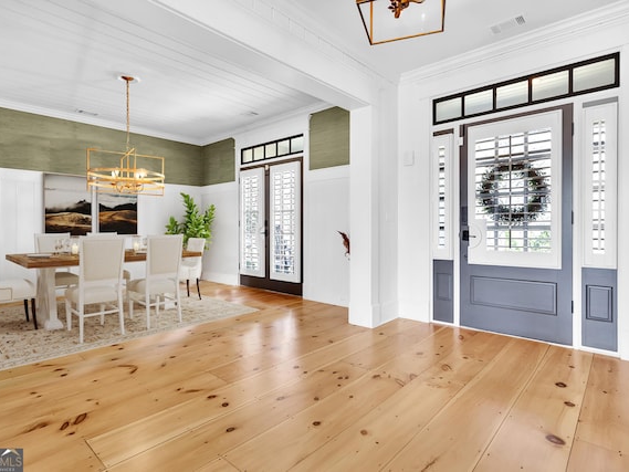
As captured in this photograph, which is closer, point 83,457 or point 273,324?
point 83,457

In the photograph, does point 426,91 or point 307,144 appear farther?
point 307,144

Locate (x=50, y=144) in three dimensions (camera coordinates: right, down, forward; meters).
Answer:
(-4.32, -1.50, 5.75)

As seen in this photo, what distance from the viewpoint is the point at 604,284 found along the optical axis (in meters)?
3.29

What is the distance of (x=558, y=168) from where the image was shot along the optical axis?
3472mm

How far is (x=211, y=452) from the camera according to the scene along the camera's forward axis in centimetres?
181

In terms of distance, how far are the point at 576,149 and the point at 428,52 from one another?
1768mm

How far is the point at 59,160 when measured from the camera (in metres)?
5.83

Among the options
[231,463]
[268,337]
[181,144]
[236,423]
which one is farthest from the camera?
[181,144]

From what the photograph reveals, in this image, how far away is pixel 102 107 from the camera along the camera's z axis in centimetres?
563

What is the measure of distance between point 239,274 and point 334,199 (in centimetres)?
276

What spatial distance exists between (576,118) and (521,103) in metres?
0.54

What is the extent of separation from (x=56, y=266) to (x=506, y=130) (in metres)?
4.93

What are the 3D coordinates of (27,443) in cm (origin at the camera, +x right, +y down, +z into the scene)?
(-153, 111, 187)

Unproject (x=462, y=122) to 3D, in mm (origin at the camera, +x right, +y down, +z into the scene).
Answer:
(1676, -1291, 4095)

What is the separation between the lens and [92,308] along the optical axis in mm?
4647

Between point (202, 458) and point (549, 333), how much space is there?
11.1ft

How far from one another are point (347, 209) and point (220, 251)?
11.0ft

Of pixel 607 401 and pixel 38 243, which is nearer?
pixel 607 401

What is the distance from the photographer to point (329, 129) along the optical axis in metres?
5.51

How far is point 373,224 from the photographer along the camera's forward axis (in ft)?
13.8

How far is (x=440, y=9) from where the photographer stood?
7.66 ft

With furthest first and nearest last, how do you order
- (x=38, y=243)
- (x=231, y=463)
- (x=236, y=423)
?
(x=38, y=243) > (x=236, y=423) > (x=231, y=463)
